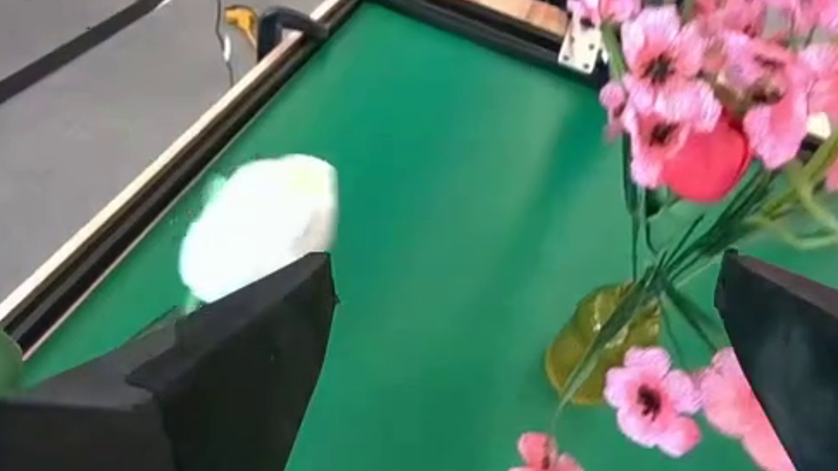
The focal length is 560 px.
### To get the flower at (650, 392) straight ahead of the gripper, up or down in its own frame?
down

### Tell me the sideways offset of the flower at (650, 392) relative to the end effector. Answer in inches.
right 2.0 inches

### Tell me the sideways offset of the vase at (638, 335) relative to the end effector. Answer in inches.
right 4.1 inches

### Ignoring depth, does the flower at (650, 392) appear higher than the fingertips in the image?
no

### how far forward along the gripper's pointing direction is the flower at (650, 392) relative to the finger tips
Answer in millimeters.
~69 millimeters

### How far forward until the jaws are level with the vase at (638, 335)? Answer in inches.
~9.7 inches

